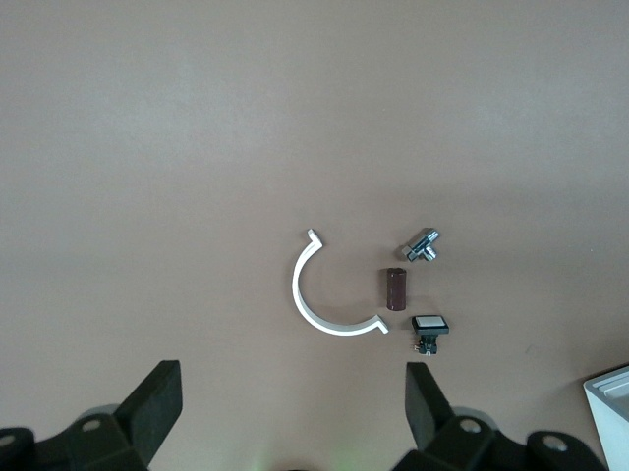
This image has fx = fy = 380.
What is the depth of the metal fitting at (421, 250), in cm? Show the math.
Real size ~ 5.7 cm
Edges: (411, 261), (439, 234)
Apparent size = sqrt((439 - 411)**2 + (261 - 234)**2) = 39 px
Distance = focal length * real size / apparent size = 380 * 5.7 / 39 = 55.5 cm
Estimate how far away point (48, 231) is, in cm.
58.1
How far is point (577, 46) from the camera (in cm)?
52.3
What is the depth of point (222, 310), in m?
0.611
